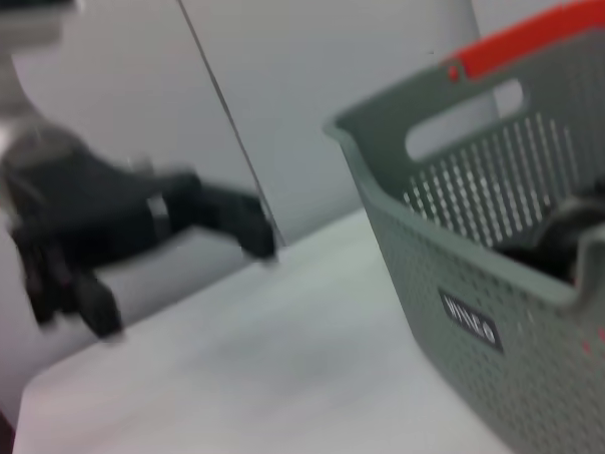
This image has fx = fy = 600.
Say whether the spot at x=136, y=234 is located less than 20 centimetres from the camera that shot this. Write 1 for yes and 0 for no. Answer: 0
Let me know the depth of the spot at x=579, y=322. Tell me briefly. Answer: About 23.7 centimetres from the camera.
How far would I have to move to get from the spot at x=340, y=387 to the spot at x=372, y=389 in a straight line? Tell me briefly. Answer: It's about 2.9 centimetres.
Camera distance of the spot at x=443, y=358? Tell me briefly. Answer: About 41.1 centimetres.
What depth does the camera see the spot at x=517, y=77 at? Tell me briefly. Answer: It's roughly 49.1 centimetres from the lens.
the camera and the spot at x=283, y=430 more than 34 centimetres apart? Write 1 for yes and 0 for no. Answer: 1
Could you estimate how far the spot at x=372, y=389 is from the camera? Tell me briefly. Answer: 47.2 centimetres from the camera.
